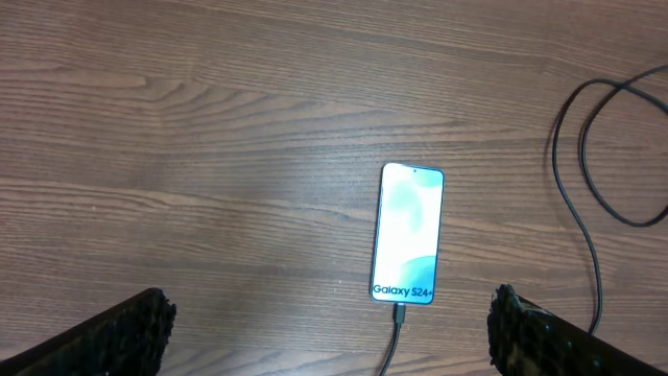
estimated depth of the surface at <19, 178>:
35cm.
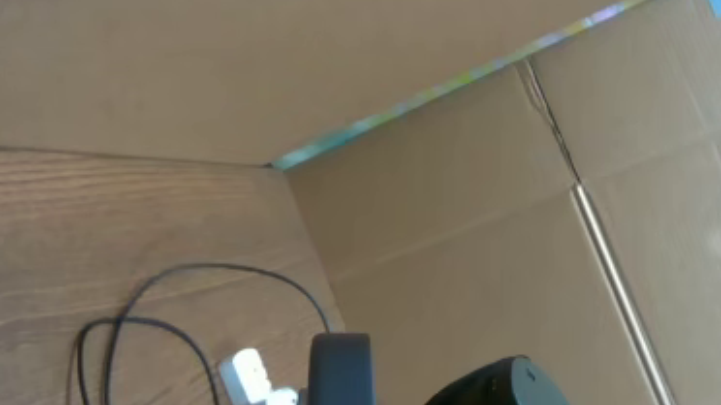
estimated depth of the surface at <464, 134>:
103cm.
